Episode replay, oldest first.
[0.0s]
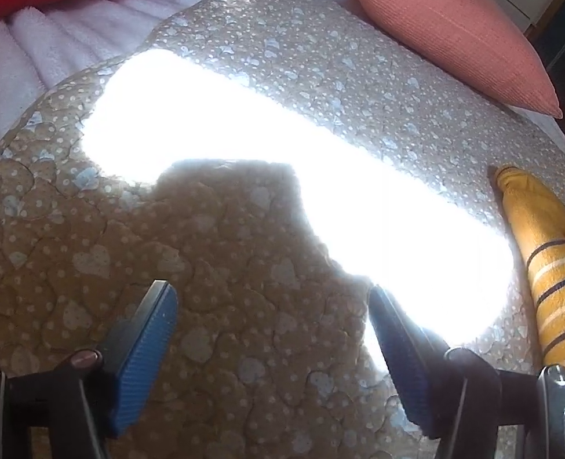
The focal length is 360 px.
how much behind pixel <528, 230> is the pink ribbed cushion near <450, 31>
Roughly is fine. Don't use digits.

One hundred fifty millimetres.

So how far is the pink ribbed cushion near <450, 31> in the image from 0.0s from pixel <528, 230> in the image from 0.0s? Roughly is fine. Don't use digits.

Three hundred thirty millimetres.

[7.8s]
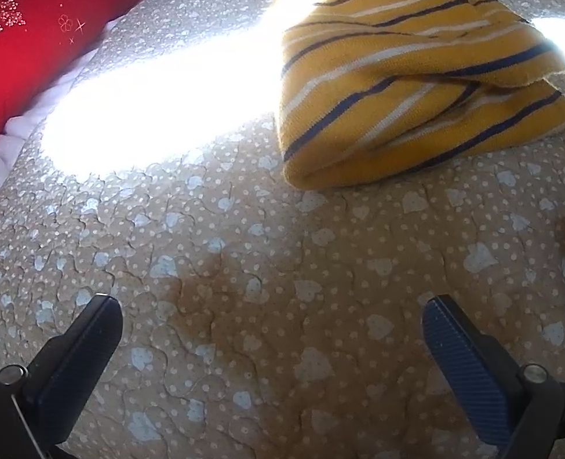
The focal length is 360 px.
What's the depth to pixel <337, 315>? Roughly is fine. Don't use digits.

One hundred sixty-seven millimetres.

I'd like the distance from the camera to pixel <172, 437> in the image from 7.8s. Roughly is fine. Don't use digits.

One hundred fifty-one millimetres.

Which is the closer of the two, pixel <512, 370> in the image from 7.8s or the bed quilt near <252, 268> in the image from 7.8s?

Pixel <512, 370> in the image from 7.8s.

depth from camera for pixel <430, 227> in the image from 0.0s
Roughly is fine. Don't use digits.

Two hundred fifty-nine millimetres.

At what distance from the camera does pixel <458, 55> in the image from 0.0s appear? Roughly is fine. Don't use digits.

Four hundred fifty-six millimetres.

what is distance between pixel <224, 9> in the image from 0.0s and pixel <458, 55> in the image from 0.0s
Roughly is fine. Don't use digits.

Three hundred sixty-one millimetres.

